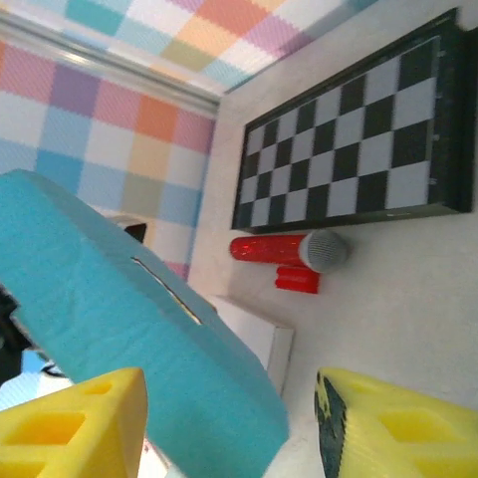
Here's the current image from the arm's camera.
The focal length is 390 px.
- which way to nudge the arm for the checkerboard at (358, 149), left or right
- Right.
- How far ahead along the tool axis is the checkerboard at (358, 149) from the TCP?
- It's 13.8 inches.
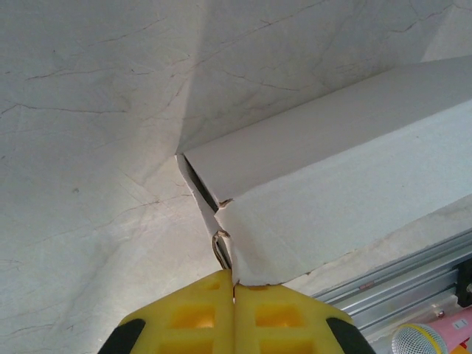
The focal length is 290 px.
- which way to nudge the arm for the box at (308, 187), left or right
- Right.
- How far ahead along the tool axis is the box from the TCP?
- It's 0.5 inches.
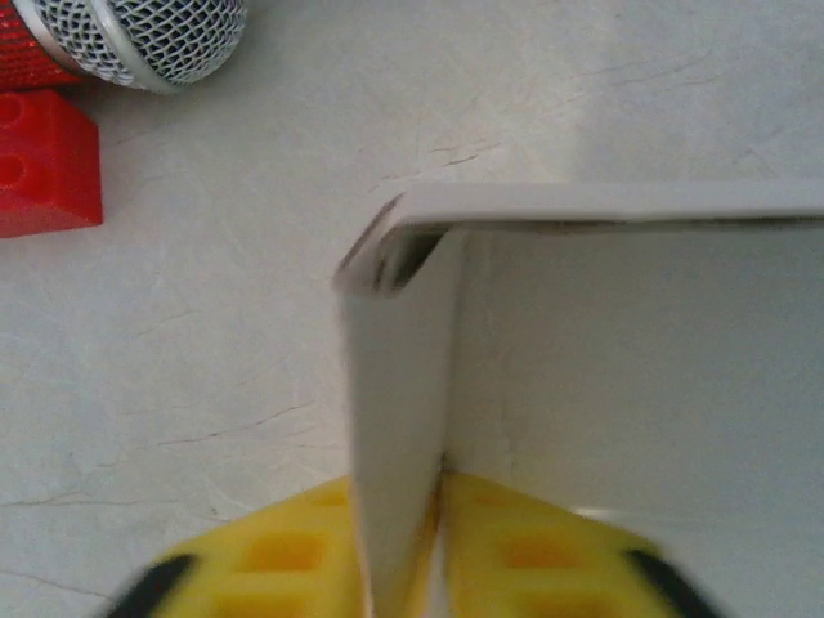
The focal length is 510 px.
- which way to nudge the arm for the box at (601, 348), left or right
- Right.
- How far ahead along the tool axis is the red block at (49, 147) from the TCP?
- It's 2.7 inches.
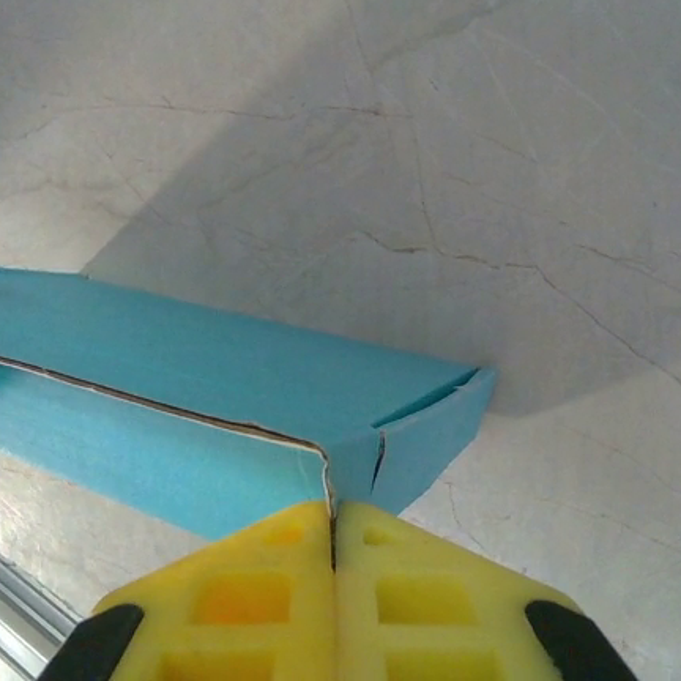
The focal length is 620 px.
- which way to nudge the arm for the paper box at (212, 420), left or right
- Left.
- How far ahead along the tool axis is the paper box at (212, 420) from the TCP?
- It's 0.9 inches.
